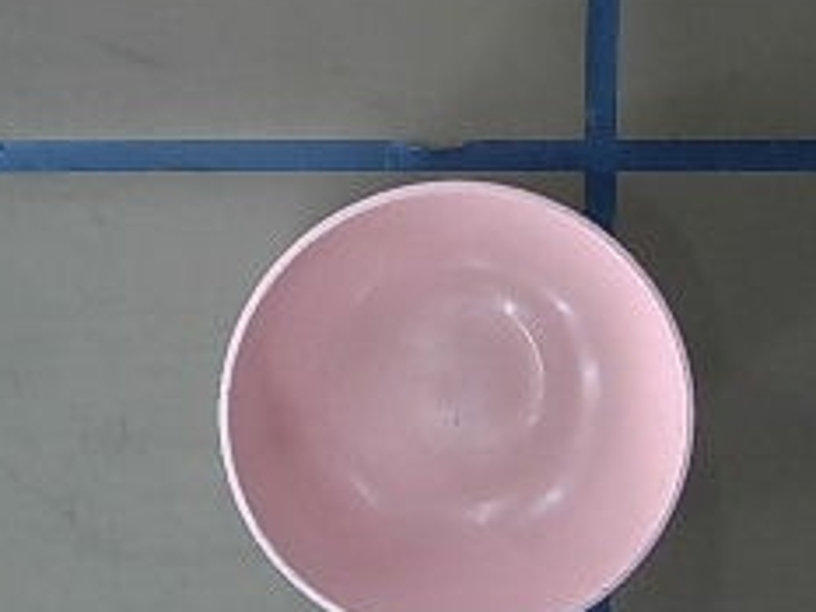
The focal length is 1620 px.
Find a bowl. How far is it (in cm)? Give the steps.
Position in the image: (457, 389)
Opposite edges: (222, 414), (691, 414)
Size in the image = 691 − 222 = 469 px
Physical size ≈ 13.4 cm
Depth = focal length × physical size ÷ size in the image = 1620 × 13.4 ÷ 469 = 46.3 cm
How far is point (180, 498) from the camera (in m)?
0.52
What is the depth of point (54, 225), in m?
0.51
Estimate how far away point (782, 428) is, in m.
0.51
